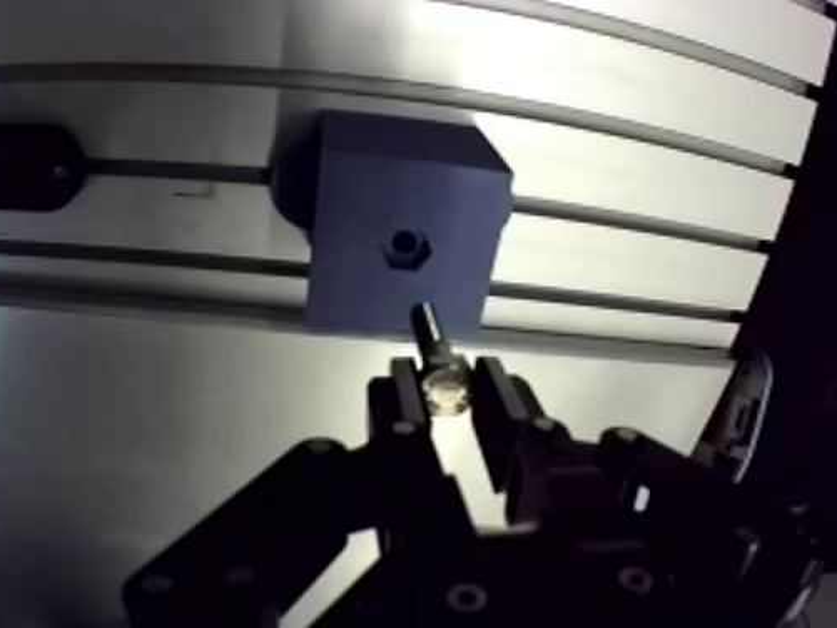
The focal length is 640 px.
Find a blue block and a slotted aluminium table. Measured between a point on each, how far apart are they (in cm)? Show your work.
Blue block: at (400, 226), depth ≈ 24.8 cm
Slotted aluminium table: at (129, 418), depth ≈ 38.0 cm
Difference in the image plane ≈ 18.0 cm
Depth difference = 38.0 - 24.8 = 13.2 cm
Distance = sqrt(difference in the image plane^2 + depth difference^2) = sqrt(18.0^2 + 13.2^2) = 22.3 cm
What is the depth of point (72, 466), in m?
0.405
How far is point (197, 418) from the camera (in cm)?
37.8
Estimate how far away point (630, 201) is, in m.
0.311
